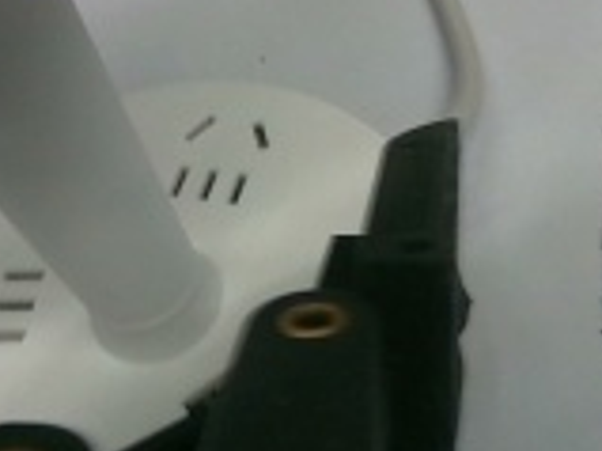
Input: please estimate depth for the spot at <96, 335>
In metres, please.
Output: Around 0.161m.
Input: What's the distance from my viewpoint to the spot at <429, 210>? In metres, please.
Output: Around 0.088m.
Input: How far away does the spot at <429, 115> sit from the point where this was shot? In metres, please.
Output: Around 0.216m.
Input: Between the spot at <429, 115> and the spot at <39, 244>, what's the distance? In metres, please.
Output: Around 0.115m.
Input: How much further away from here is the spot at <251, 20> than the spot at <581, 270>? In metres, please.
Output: Around 0.061m.
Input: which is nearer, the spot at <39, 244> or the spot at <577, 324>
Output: The spot at <39, 244>.
